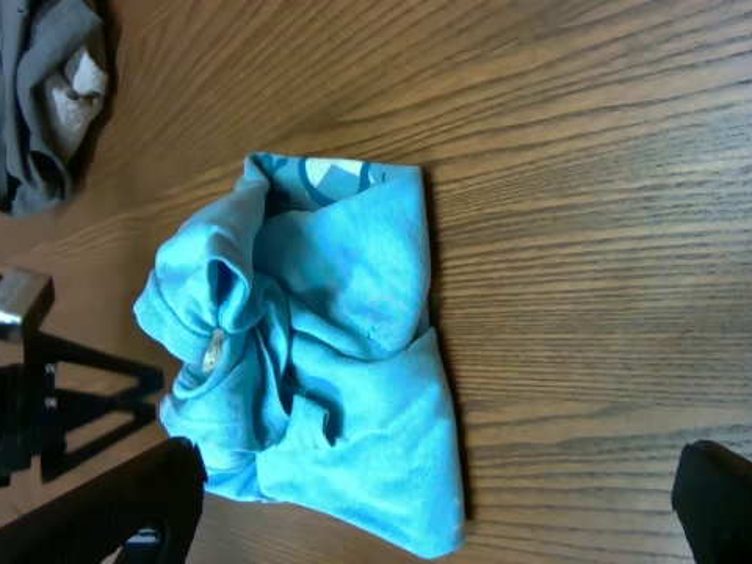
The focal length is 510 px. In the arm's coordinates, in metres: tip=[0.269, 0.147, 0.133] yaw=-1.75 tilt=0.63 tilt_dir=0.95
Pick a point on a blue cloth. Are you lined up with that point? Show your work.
Blue cloth: pixel (281, 300)
Going straight down, the gripper lands at: (629, 314)
Gap right in the picture ≈ -0.175 m
Gap up in the picture ≈ -0.009 m (measured in the arm's xy plane; from this camera angle, the point appears above the landing spot)
Picture right, in the arm's axes = (cos(yaw), sin(yaw)) = (cos(-1.75), sin(-1.75)) = (-0.178, -0.984)
Picture up, in the arm's axes = (-sin(yaw), cos(yaw)) = (0.984, -0.178)
Move = gap right × picture right + gap up × picture up = -0.175 × (-0.178, -0.984) + (-0.009) × (0.984, -0.178) = (0.022, 0.174) m
Target = tip + move = (0.269, 0.147) + (0.022, 0.174) = (0.291, 0.321) m
Distance to move = √(0.022² + 0.174²) = 0.175 m
Lined up (within 0.02 m)? 0.175 ≥ 0.02, so no
